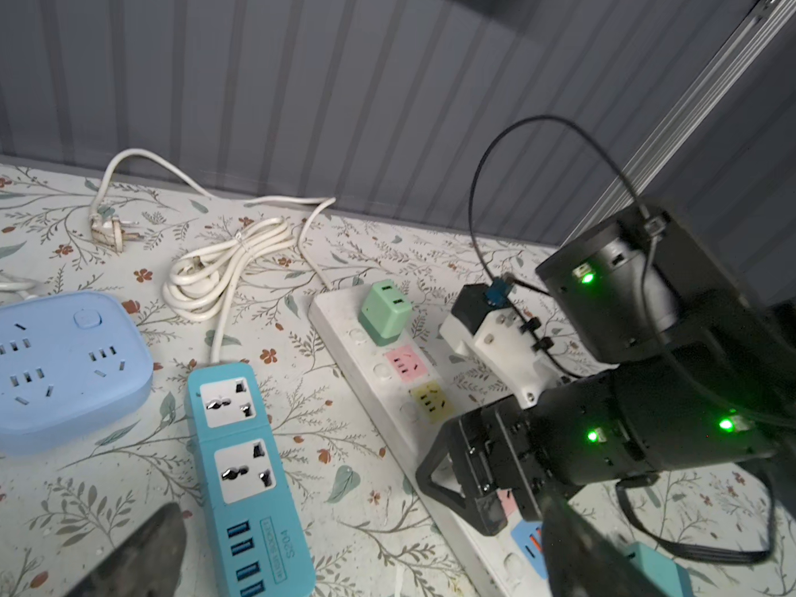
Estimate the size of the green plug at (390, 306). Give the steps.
True size ≈ 4.9 cm
Edge pixels: (365, 329), (404, 294)
Size in pixels = √((404 − 365)² + (329 − 294)²) = 52 px
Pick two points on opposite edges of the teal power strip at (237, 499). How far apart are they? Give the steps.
True size ≈ 5.0 cm
Edge pixels: (208, 505), (289, 490)
Size in pixels = √((289 − 208)² + (505 − 490)²) = 82 px
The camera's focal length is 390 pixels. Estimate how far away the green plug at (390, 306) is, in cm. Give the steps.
Distance = focal length × true size / size in pixels = 390 × 4.9 / 52 = 36.8 cm
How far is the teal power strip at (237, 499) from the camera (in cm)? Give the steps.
Distance = focal length × true size / size in pixels = 390 × 5.0 / 82 = 23.8 cm
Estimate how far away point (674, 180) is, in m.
0.68
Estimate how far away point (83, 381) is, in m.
0.26
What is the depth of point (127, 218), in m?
0.41
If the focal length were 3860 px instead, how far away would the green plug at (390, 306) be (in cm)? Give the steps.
Distance = focal length × true size / size in pixels = 3860 × 4.9 / 52 = 363.7 cm
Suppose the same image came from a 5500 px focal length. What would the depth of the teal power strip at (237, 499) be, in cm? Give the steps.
Distance = focal length × true size / size in pixels = 5500 × 5.0 / 82 = 335.4 cm
